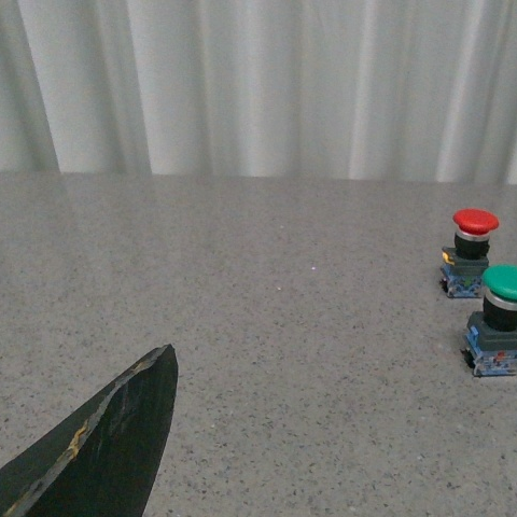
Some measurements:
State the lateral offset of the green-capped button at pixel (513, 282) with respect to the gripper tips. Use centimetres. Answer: right: 12.3 cm
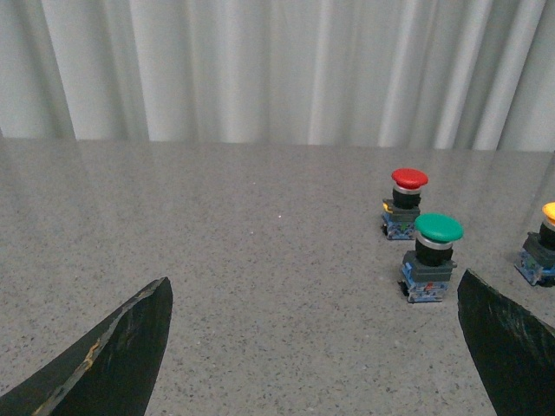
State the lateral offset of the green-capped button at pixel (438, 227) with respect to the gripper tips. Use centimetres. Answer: right: 12.0 cm
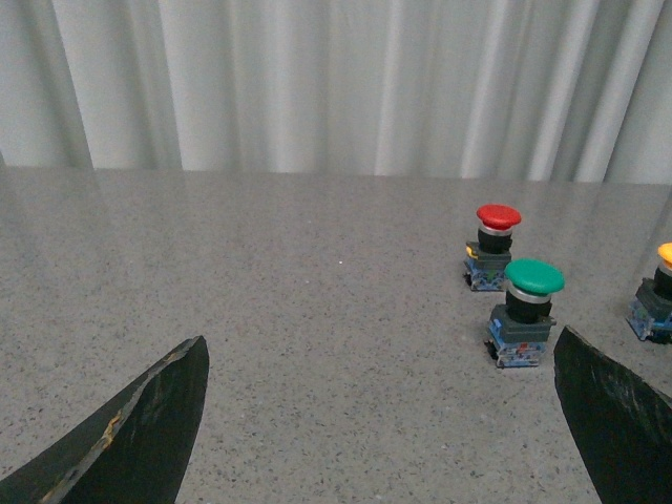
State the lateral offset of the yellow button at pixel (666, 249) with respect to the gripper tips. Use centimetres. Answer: right: 23.8 cm
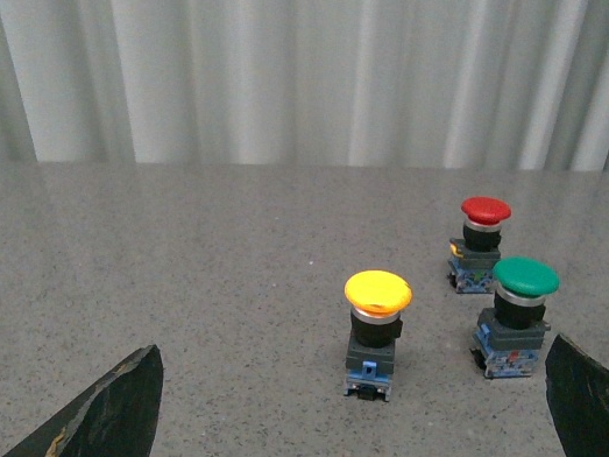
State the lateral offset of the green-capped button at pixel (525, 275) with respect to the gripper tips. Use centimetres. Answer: right: 12.4 cm
